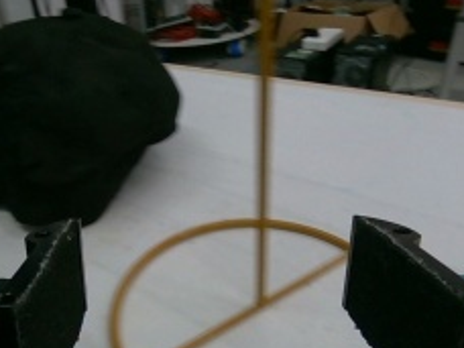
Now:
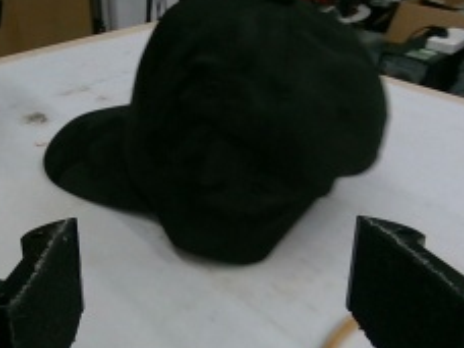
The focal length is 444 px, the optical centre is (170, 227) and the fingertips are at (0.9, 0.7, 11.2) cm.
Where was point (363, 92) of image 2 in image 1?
[140, 76]
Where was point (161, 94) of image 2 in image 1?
out of view
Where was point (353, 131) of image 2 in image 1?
[135, 106]
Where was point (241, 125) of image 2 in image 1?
[41, 114]
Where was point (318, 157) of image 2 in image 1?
[109, 129]
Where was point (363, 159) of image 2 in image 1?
[152, 127]
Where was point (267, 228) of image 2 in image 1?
[82, 191]
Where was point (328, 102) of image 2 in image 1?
[108, 87]
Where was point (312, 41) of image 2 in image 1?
[94, 43]
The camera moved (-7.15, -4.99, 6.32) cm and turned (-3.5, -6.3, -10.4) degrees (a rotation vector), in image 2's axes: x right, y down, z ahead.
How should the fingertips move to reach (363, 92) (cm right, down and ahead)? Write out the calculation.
Same point in image 1: (140, 76)
Lens distortion: small
With the camera's turn undone = (140, 76) rotated by (3.5, 6.3, 10.4) degrees = (219, 46)
Shift in x = 219 − 363 = -144 px
Pixels from centre = 219 − 170 = 49 px
Depth = (focal length × move right − pixels from centre × move ahead) / shift = (444 × (-7.15) − 49 × 6.32) / (-144) = (-3174.6 − 309.68) / (-144) = -3484.28 / (-144) = 24.2 cm
Right of the camera = (x − centre x) × depth / focal length = (363 − 170) × 24.2 / 444 = 10.5 cm
Down from the camera = (y − centre y) × depth / focal length = (92 − 227) × 24.2 / 444 = -7.4 cm
Offset = (right, down, depth) − fingertips = (10.5, -7.4, 24.2) − (0.9, 0.7, 11.2) = (9.6, -8.1, 13.0) cm
Is that point where the fingertips would close? no
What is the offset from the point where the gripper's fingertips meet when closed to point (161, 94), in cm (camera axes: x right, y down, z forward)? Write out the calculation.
Same point in image 1: out of view, so can't triangulate
Depth ≈ 25.0 cm
Right of the camera = (x − centre x) × depth / focal length = (161 − 170) × 25.0 / 444 = -0.5 cm
Down from the camera = (y − centre y) × depth / focal length = (94 − 227) × 25.0 / 444 = -7.5 cm
Offset = (right, down, depth) − fingertips = (-0.5, -7.5, 25.0) − (0.9, 0.7, 11.2) = (-1.4, -8.2, 13.8) cm
Is that point where the fingertips would close? no
